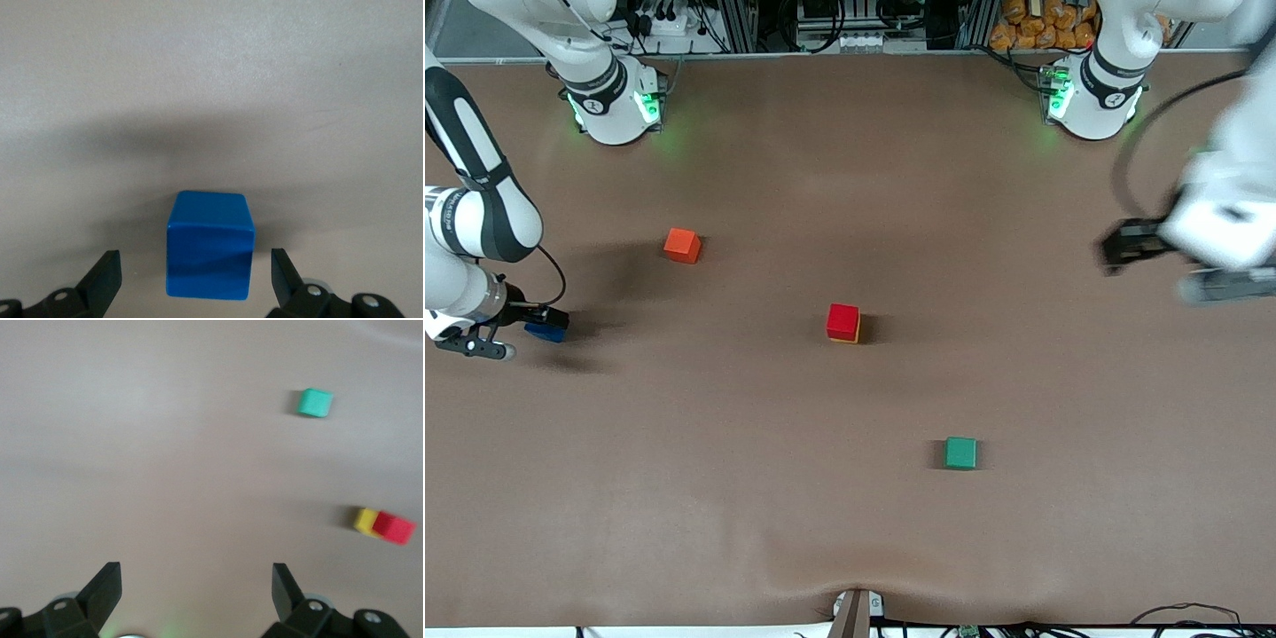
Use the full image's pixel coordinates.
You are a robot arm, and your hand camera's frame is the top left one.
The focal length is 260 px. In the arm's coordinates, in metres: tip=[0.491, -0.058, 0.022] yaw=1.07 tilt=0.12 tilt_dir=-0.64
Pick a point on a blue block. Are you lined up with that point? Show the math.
Blue block: pixel (210, 244)
Where the gripper would land: (196, 253)
Offset right in the image ≈ 0.010 m
Offset up in the image ≈ 0.017 m
Image right, in the arm's axes = (cos(yaw), sin(yaw)) = (cos(1.07), sin(1.07)) = (0.480, 0.877)
Image up, in the arm's axes = (-sin(yaw), cos(yaw)) = (-0.877, 0.480)
Move = offset right × image right + offset up × image up = 0.010 × (0.480, 0.877) + 0.017 × (-0.877, 0.480) = (-0.010, 0.017) m
Goal = tip + move = (0.491, -0.058) + (-0.010, 0.017) = (0.481, -0.041) m
Length of the move = √((-0.010)² + 0.017²) = 0.01972 m
Lined up (within 0.02 m)? 0.01972 < 0.02, so yes
